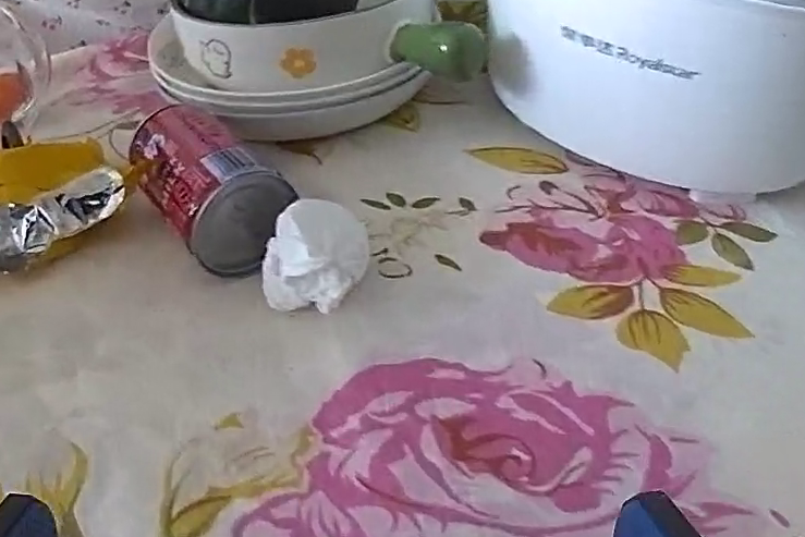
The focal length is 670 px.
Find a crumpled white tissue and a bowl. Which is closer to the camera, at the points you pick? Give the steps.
Crumpled white tissue: pixel (315, 256), depth ≈ 24.2 cm
Bowl: pixel (321, 38), depth ≈ 30.7 cm
Compare the depths: 24.2 < 30.7
Closer: crumpled white tissue
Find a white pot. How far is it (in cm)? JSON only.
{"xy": [672, 9], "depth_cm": 23.2}
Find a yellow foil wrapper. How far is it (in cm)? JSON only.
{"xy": [35, 212], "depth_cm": 28.7}
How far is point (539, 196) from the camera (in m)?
0.311
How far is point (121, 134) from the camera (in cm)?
38.8
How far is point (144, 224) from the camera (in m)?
0.323
